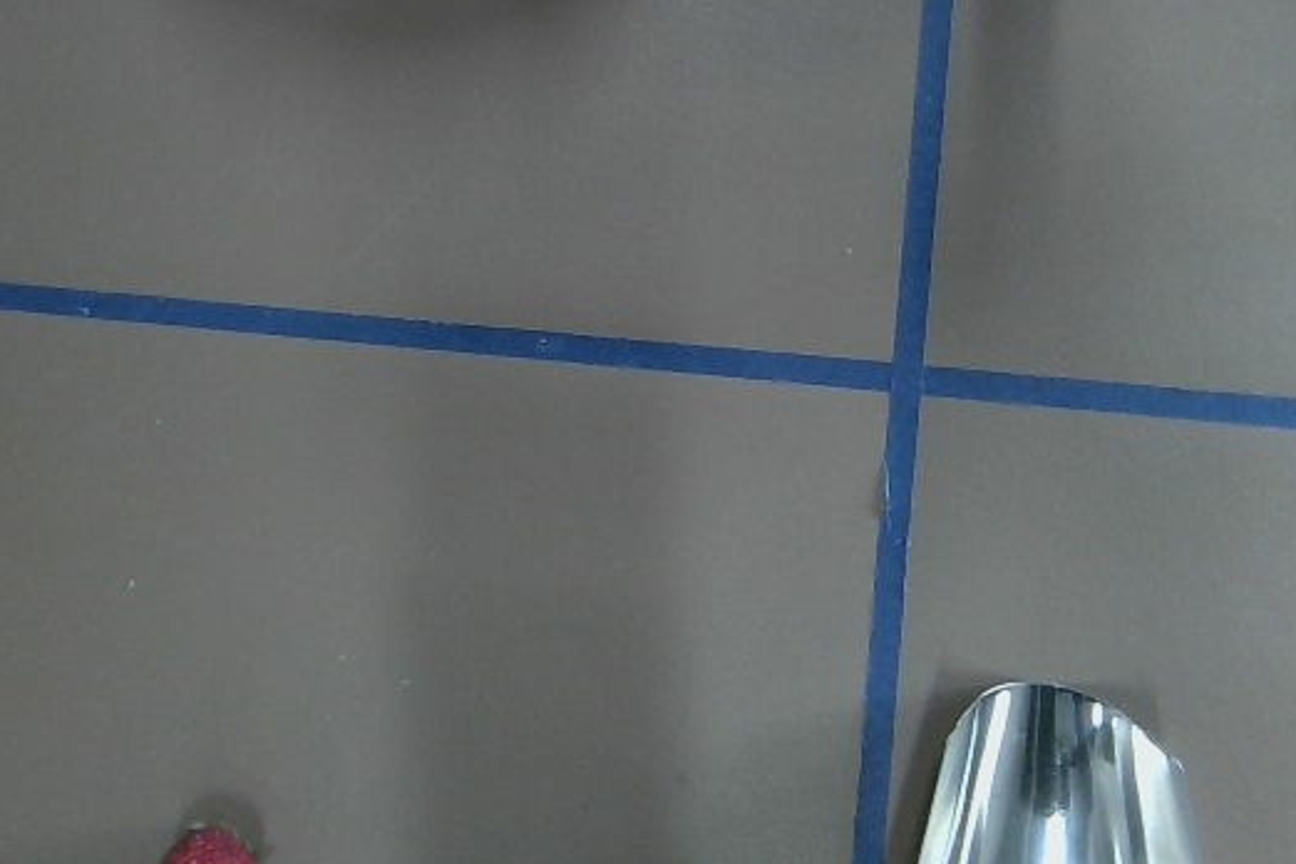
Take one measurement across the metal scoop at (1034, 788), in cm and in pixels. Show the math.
Real size ≈ 8.2 cm
Edge pixels: (934, 788), (1188, 788)
Apparent size = 1188 - 934 = 254 px
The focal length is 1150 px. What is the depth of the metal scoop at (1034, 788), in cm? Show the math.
Depth = focal length * real size / apparent size = 1150 * 8.2 / 254 = 37.1 cm
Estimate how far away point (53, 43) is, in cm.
42.3
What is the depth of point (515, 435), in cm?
39.8
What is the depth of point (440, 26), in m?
0.41
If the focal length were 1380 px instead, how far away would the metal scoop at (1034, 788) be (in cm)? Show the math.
Depth = focal length * real size / apparent size = 1380 * 8.2 / 254 = 44.6 cm
